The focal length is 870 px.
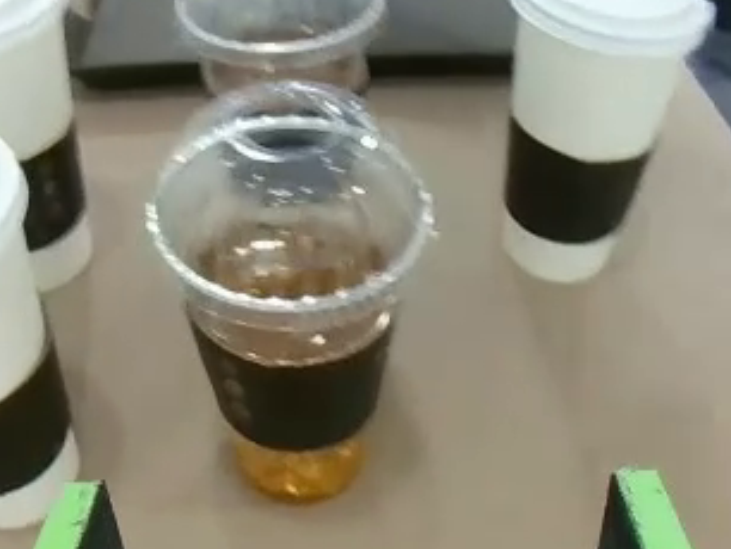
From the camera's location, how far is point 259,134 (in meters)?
0.253

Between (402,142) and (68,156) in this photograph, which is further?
(402,142)

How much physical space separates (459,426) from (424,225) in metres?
0.157

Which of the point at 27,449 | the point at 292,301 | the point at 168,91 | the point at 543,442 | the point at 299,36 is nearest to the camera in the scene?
the point at 292,301

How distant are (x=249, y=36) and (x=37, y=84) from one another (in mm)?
98

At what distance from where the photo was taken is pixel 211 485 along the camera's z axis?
365mm

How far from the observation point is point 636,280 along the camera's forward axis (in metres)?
0.461

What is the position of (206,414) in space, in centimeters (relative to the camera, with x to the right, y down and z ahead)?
(-7.3, 6.5, 39.2)

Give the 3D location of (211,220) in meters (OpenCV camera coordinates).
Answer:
(-0.046, -0.016, 0.254)

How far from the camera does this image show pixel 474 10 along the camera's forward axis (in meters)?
0.656

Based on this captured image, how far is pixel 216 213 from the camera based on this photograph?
254 millimetres

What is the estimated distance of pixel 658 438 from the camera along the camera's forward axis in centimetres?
38.7

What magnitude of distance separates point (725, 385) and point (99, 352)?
1.028 feet

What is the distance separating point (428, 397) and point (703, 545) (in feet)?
0.473

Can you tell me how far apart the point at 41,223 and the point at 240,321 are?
204mm

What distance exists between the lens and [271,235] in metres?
0.252

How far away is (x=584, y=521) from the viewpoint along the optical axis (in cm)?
35.8

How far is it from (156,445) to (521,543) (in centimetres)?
16.6

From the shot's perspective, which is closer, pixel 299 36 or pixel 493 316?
pixel 299 36

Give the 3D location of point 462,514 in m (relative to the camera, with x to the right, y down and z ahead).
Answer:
(0.041, 0.103, 0.359)

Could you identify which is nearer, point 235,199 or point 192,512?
point 235,199

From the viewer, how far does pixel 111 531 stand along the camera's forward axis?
0.128 m

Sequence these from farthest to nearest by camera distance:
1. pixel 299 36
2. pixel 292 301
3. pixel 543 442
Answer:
pixel 543 442 → pixel 299 36 → pixel 292 301
